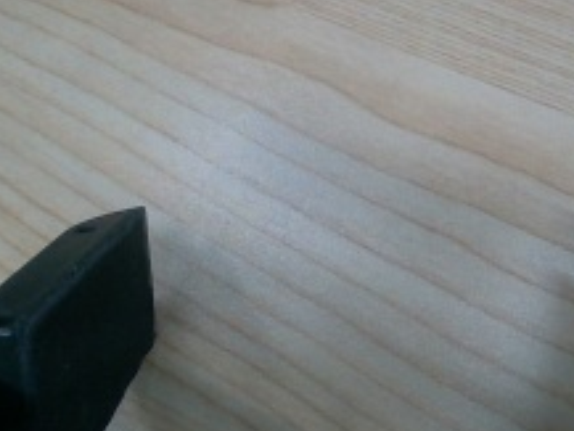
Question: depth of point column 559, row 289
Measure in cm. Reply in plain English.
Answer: From where the picture was taken, point column 559, row 289 is about 10.1 centimetres away.

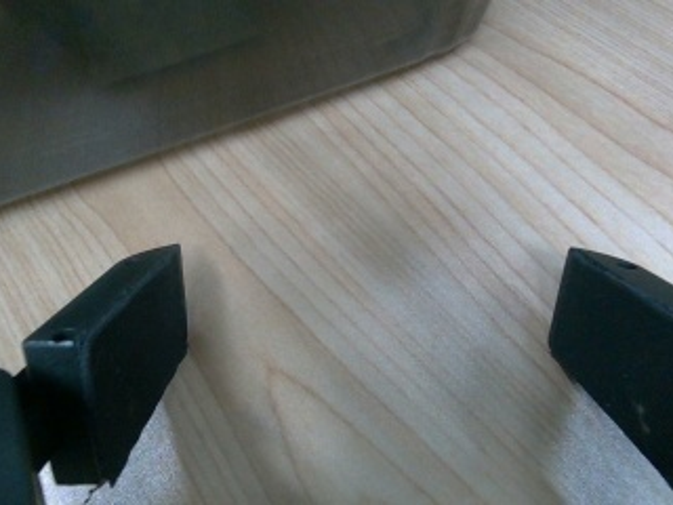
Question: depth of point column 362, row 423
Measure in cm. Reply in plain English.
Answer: From where the picture was taken, point column 362, row 423 is about 9.3 centimetres away.

